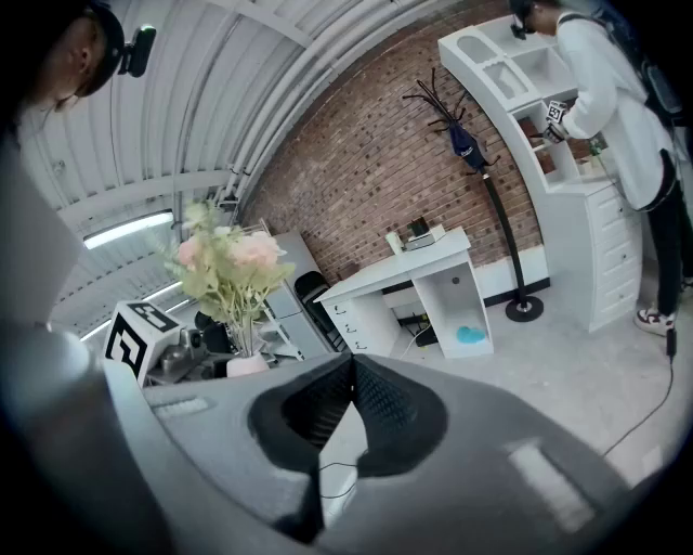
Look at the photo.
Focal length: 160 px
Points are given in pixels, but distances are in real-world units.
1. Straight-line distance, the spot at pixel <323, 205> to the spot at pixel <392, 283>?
around 120 centimetres
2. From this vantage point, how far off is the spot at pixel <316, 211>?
around 177 centimetres
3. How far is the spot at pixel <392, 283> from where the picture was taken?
around 97 centimetres
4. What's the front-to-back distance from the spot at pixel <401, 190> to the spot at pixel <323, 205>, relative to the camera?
around 44 centimetres
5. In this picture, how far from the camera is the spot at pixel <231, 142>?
around 152 centimetres
